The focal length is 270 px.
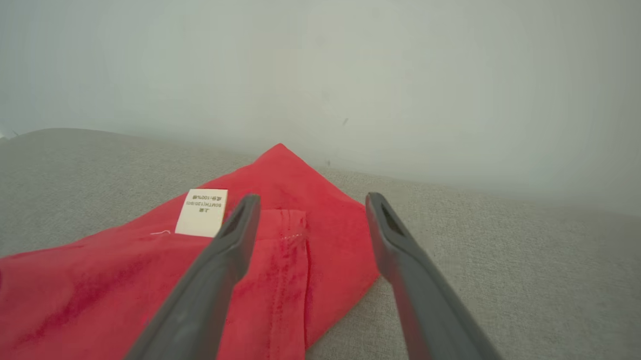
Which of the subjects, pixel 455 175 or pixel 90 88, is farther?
pixel 90 88

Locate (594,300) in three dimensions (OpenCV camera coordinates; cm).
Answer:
(18.7, 8.2, 16.5)

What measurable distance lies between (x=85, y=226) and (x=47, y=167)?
193 millimetres

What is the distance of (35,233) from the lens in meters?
0.24

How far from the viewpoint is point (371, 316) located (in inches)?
6.51

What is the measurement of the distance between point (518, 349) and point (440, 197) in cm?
14.6

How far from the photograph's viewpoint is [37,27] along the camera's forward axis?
1.714 ft

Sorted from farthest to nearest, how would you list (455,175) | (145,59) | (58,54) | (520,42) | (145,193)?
(58,54)
(145,59)
(455,175)
(520,42)
(145,193)

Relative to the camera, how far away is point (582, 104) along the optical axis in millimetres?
323

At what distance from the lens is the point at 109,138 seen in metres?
0.42

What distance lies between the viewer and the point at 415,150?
0.43 m

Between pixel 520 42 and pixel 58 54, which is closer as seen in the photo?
pixel 520 42

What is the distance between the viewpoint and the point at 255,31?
15.79 inches

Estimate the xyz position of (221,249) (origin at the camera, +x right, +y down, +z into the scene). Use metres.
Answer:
(-0.030, 0.021, 0.079)

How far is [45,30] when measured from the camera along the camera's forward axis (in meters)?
0.52

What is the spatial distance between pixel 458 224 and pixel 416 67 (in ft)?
0.76

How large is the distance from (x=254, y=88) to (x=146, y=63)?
0.22 m

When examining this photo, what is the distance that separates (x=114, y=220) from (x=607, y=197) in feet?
2.08

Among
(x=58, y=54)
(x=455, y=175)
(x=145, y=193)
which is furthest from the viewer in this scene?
(x=58, y=54)

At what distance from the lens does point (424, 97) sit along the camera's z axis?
0.38 metres

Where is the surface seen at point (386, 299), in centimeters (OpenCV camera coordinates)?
(4.4, 8.1, 17.4)

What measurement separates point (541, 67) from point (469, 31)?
0.10m

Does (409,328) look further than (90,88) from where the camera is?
No
